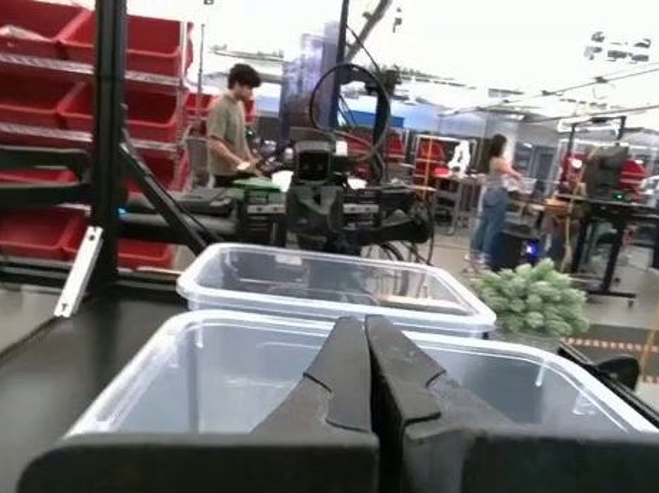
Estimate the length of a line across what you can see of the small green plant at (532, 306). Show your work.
Real size: about 9.9 cm
Edges: (524, 265), (539, 335)
Apparent size = sqrt((539 - 524)^2 + (335 - 265)^2) = 72 px
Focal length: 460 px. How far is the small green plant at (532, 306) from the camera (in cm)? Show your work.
Depth = focal length * real size / apparent size = 460 * 9.9 / 72 = 63.2 cm
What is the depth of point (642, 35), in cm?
466.2
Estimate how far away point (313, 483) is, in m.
0.04
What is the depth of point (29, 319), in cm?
67.1
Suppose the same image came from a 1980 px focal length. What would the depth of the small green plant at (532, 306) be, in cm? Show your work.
Depth = focal length * real size / apparent size = 1980 * 9.9 / 72 = 272.2 cm
